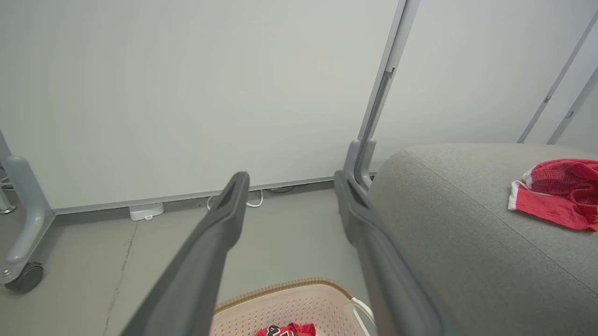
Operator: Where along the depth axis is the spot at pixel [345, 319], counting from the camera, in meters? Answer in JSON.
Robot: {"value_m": 0.42}
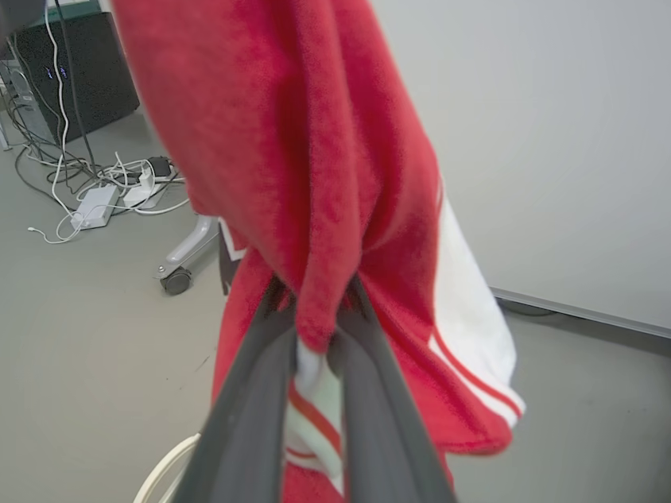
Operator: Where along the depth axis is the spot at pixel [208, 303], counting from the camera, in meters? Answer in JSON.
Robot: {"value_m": 0.82}
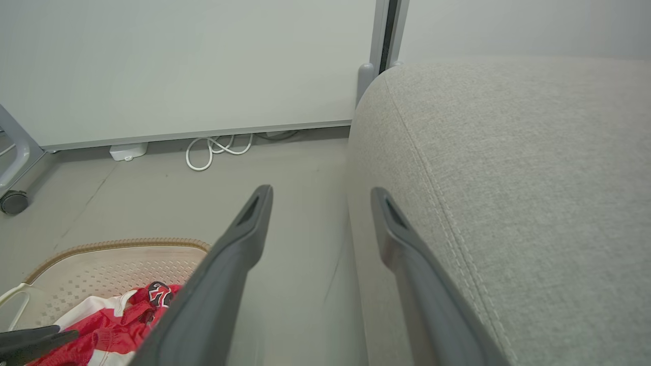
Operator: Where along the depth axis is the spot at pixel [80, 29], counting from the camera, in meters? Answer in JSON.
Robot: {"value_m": 0.48}
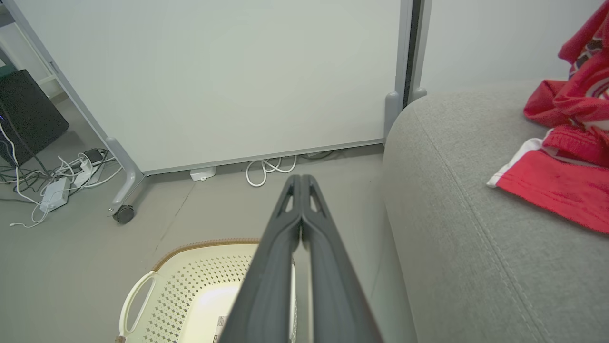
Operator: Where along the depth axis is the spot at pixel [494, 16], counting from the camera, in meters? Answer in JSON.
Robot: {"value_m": 0.54}
